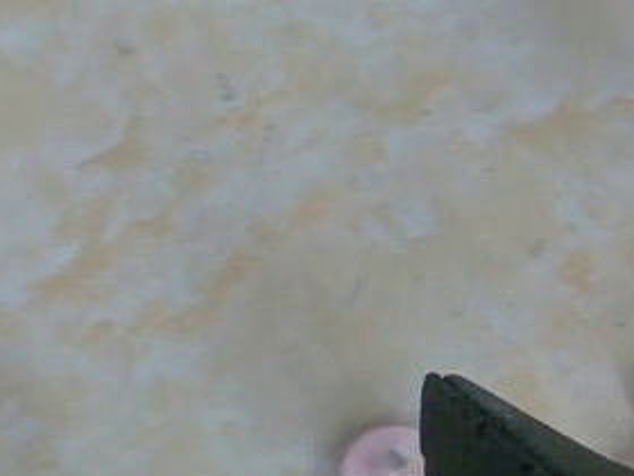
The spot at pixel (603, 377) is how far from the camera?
roughly 33.5 cm
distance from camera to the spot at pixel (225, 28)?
roughly 34.2 cm
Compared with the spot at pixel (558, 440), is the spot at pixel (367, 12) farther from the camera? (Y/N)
Y
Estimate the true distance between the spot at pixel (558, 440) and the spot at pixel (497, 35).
roughly 25.2 cm
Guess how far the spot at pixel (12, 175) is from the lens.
roughly 32.3 cm
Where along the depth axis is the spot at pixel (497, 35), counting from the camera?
roughly 35.3 cm
